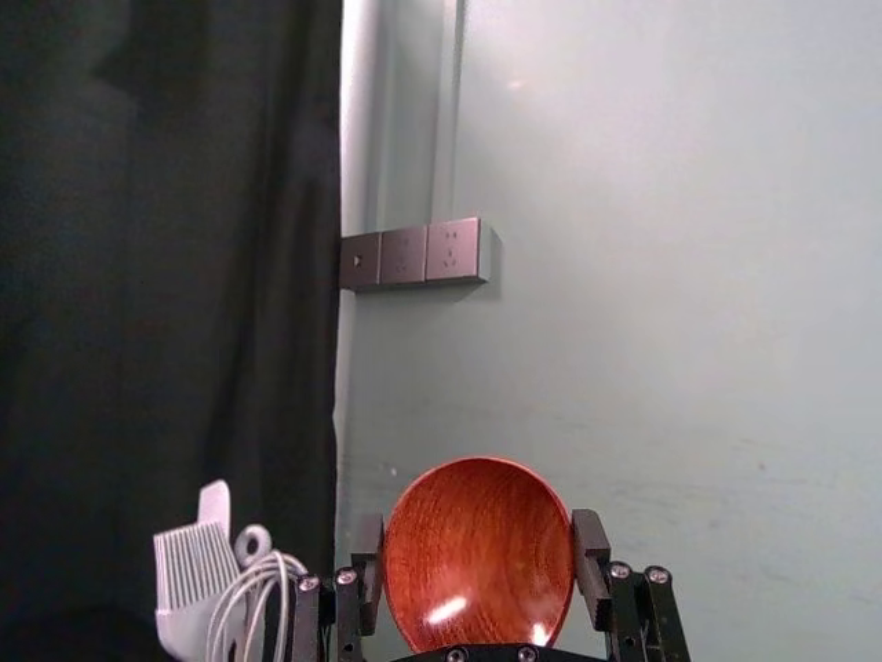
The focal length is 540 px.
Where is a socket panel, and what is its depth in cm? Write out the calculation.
Location: (415, 257)
Edge pixels: (403, 229), (403, 284)
Span in the image = 284 − 229 = 55 px
Physical span ≈ 8.5 cm
Distance = focal length × physical span ÷ span in the image = 540 × 8.5 ÷ 55 = 83.5 cm
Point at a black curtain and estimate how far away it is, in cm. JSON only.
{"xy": [167, 207], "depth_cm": 75.8}
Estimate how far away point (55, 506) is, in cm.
68.0
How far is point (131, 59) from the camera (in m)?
0.732
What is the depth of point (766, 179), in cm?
61.4
